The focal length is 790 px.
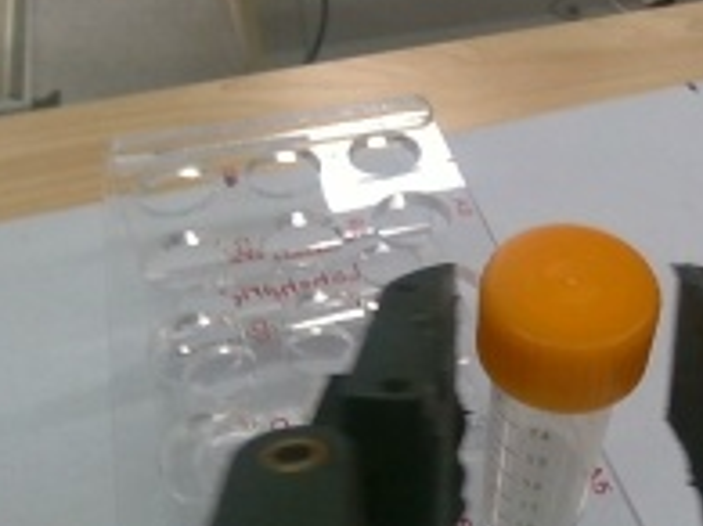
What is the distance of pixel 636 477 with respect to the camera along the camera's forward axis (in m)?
0.197

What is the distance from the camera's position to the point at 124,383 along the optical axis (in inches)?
9.35

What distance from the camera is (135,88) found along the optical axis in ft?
5.330

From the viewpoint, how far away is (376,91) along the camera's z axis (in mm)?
374

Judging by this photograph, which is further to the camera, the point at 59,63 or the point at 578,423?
the point at 59,63

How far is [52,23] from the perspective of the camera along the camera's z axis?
183.7cm

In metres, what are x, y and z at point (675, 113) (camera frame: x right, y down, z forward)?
(0.136, -0.063, 0.315)

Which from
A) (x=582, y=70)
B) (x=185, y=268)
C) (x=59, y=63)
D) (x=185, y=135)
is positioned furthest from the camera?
(x=59, y=63)

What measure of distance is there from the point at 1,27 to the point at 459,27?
0.968m

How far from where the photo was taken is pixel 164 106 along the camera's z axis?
0.376m

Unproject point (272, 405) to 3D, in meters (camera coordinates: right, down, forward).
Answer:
(-0.014, 0.026, 0.144)

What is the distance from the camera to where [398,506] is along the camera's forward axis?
0.251 ft

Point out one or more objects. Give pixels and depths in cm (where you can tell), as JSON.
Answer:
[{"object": "clear plastic rack", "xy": [264, 228]}, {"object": "orange cap", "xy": [571, 297], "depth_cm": 8.3}]

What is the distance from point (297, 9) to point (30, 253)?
1565mm

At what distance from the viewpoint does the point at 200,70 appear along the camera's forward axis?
65.27 inches

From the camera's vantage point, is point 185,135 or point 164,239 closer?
point 164,239

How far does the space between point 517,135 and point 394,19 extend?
1.536 m

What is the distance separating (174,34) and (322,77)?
4.882 feet
